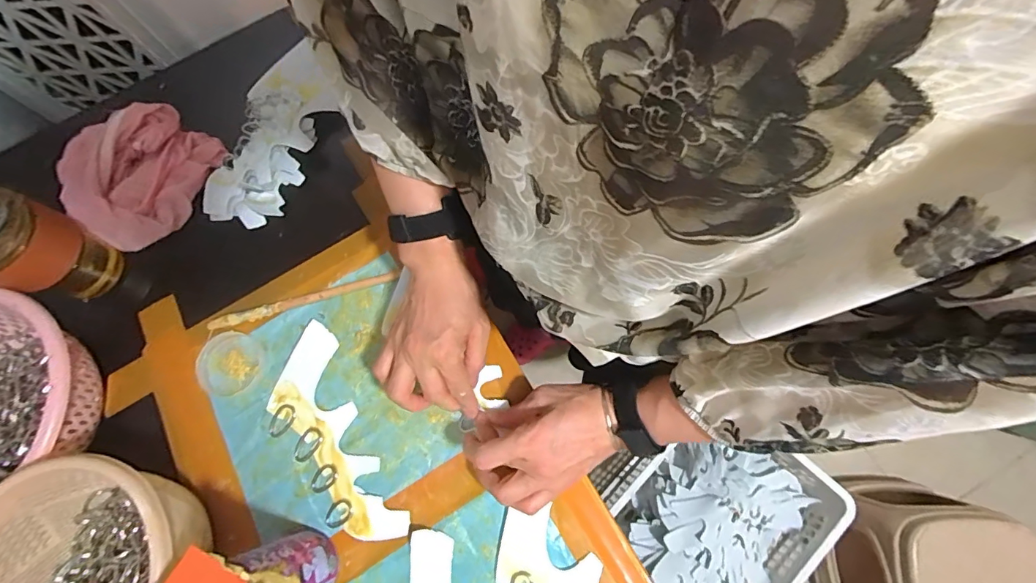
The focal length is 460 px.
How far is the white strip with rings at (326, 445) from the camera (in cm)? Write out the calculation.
Opposite edges: (309, 321), (400, 538)
Actual size ~ 22.5 cm
Size in the image = sqrt((400 - 309)**2 + (538 - 321)**2) = 235 px
Depth = focal length * actual size / size in the image = 460 * 22.5 / 235 = 44.0 cm
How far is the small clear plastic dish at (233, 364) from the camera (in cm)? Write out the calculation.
Opposite edges: (195, 363), (262, 363)
Actual size ~ 6.7 cm
Size in the image = 262 - 195 = 67 px
Depth = focal length * actual size / size in the image = 460 * 6.7 / 67 = 46.0 cm
